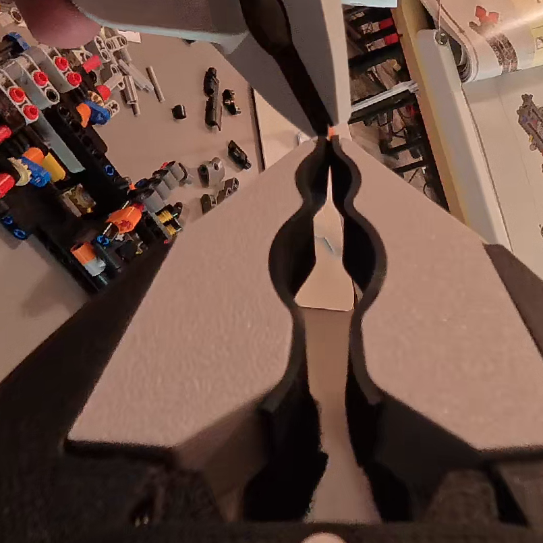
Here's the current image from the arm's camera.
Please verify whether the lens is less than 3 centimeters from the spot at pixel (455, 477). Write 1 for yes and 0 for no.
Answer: 0
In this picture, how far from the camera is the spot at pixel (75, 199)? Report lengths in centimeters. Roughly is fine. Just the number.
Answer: 26
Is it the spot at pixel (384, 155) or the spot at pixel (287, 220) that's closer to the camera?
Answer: spot at pixel (287, 220)
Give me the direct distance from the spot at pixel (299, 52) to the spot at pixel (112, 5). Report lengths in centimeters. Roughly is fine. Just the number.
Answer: 5
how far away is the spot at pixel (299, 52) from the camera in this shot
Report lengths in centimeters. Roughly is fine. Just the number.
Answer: 15
